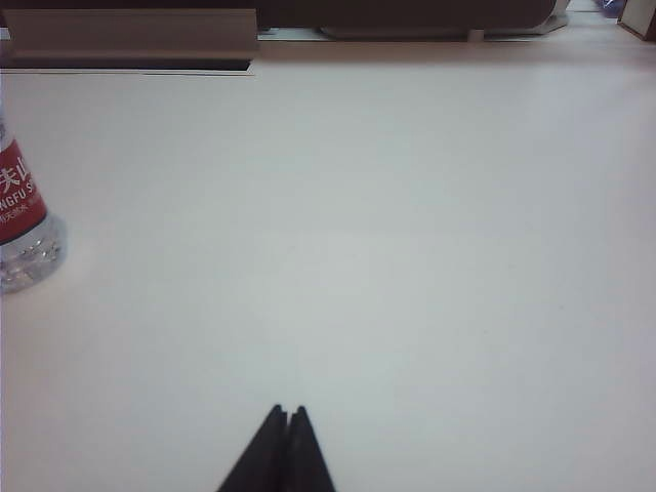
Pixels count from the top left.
(1) L/R offset to the bottle from the tips?
Solution: Left 161mm.
(2) how far forward along the approach axis is the bottle relative to the finger tips
Solution: 158mm.
